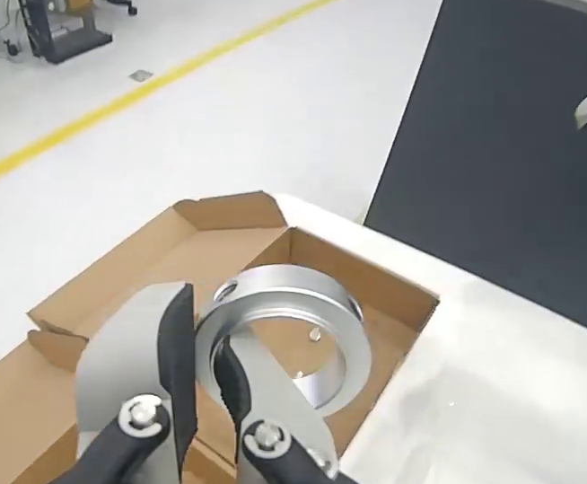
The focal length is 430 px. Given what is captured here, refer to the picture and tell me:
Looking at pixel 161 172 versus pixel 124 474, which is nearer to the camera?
pixel 124 474

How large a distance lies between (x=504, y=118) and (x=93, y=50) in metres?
2.657

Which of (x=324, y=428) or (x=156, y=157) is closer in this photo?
(x=324, y=428)

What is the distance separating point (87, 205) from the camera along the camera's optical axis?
5.742ft

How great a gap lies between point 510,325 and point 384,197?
84.9 cm

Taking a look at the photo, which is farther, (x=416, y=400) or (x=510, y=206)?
(x=510, y=206)

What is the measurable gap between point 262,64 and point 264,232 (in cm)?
255.3

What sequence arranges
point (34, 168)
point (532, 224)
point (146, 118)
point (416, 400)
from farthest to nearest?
point (146, 118), point (34, 168), point (532, 224), point (416, 400)

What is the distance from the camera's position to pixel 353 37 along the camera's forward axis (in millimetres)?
3400

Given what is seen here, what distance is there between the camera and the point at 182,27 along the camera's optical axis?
10.693 feet

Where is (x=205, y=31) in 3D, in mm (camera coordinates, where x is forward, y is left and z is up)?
(3224, 626, 1467)

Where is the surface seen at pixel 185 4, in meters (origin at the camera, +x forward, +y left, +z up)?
(3.624, 0.859, 1.876)

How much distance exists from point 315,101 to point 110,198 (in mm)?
1352

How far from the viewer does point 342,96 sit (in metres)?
2.720

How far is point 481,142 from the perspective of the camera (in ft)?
3.956

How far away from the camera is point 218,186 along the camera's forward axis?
1.955 m

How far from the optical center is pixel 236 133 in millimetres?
2288

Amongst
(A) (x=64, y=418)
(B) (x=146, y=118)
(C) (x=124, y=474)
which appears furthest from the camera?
(B) (x=146, y=118)

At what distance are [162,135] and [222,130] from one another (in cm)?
30.7

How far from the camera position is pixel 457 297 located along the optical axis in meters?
0.651

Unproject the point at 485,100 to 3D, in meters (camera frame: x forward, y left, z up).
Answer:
(1.154, -0.436, 0.321)

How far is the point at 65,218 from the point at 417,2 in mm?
3653

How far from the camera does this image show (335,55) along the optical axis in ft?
10.270
